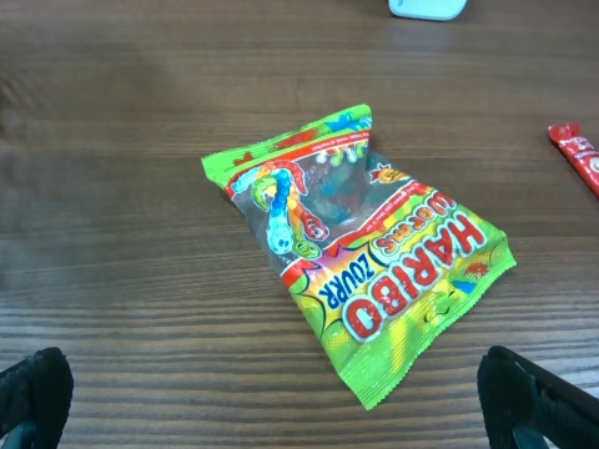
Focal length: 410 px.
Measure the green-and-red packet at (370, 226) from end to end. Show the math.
True size: about 16.4 cm
Endpoints: (304, 127), (440, 332)
Size in pixels = sqrt((440 - 304)^2 + (332 - 127)^2) = 246 px
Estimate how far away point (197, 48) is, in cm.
38.9
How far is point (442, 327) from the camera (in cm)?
24.5
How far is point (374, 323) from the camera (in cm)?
22.9
